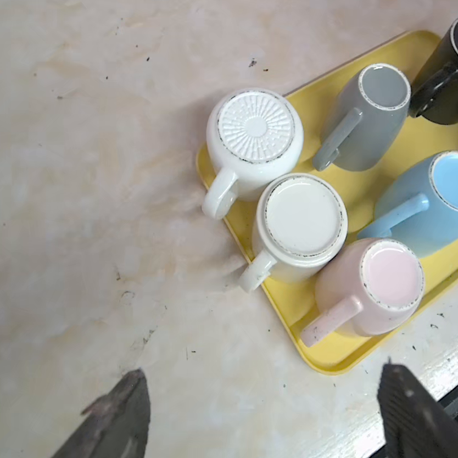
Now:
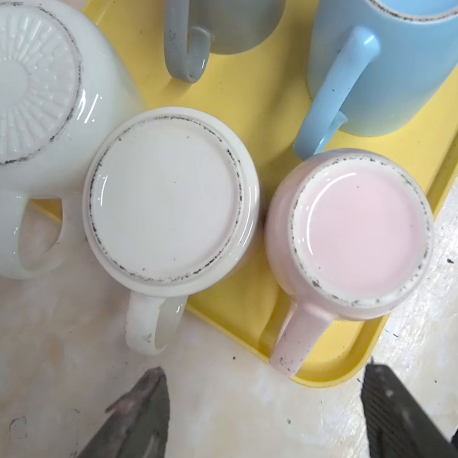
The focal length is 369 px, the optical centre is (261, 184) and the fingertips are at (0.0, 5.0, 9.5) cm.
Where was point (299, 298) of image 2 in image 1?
[347, 293]
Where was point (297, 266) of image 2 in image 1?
[359, 274]
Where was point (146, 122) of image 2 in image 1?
[308, 178]
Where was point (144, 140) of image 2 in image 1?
[304, 185]
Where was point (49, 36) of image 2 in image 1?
[283, 119]
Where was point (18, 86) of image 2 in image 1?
[260, 131]
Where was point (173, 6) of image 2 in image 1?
[337, 136]
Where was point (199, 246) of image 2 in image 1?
[309, 246]
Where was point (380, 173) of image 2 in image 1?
[410, 257]
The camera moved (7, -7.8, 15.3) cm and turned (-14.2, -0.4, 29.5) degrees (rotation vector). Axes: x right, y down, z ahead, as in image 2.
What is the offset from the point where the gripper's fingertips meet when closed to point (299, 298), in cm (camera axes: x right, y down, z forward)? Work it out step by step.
Match in image 1: (347, 293)
Lens distortion: small
With the camera's turn undone = (347, 293) rotated by (14.2, 0.4, -29.5) degrees = (366, 147)
Shift in y = 147 - 298 = -151 px
Pixels from centre = 147 - 184 = -37 px
Depth = (focal length * move down - pixels from centre * move ahead) / shift = (369 * (-7.8) - (-37) * 15.3) / (-151) = (-2878.2 - (-566.1)) / (-151) = -2312.1 / (-151) = 15.3 cm
Right of the camera ~ 1.6 cm
Down from the camera ~ 4.4 cm
From the fingertips = (right, down, depth) - fingertips = (1.6, 4.4, 15.3) - (0.0, 5.0, 9.5) = (1.6, -0.6, 5.8) cm
Between the fingers? no
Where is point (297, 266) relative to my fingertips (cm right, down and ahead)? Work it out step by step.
Match in image 1: (359, 274)
Lens distortion: small
With the camera's turn undone = (359, 274) rotated by (14.2, 0.4, -29.5) degrees = (369, 125)
Shift in y = 125 - 266 = -141 px
Pixels from centre = 125 - 184 = -59 px
Depth = (focal length * move down - pixels from centre * move ahead) / shift = (369 * (-7.8) - (-59) * 15.3) / (-141) = (-2878.2 - (-902.7)) / (-141) = -1975.5 / (-141) = 14.0 cm
Right of the camera ~ 1.4 cm
Down from the camera ~ 2.9 cm
From the fingertips = (right, down, depth) - fingertips = (1.4, 2.9, 14.0) - (0.0, 5.0, 9.5) = (1.4, -2.1, 4.5) cm
Between the fingers? no
